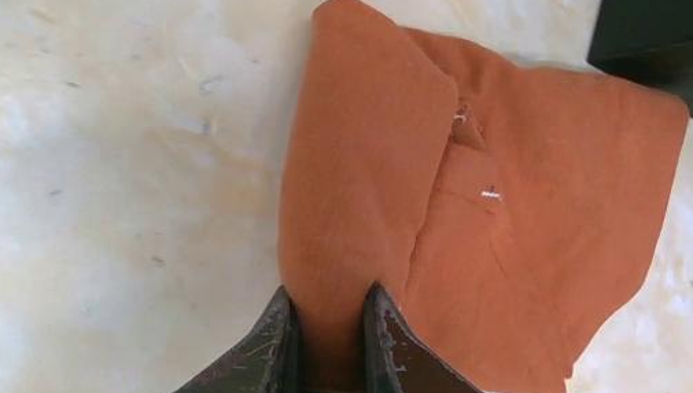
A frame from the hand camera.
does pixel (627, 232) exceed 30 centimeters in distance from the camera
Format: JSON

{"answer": false}

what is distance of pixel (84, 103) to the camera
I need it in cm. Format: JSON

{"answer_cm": 14.3}

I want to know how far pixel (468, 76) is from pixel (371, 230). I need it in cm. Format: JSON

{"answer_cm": 6.5}

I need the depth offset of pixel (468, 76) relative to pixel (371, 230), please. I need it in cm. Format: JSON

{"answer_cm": 3.5}

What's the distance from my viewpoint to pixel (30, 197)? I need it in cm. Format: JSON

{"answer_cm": 13.8}

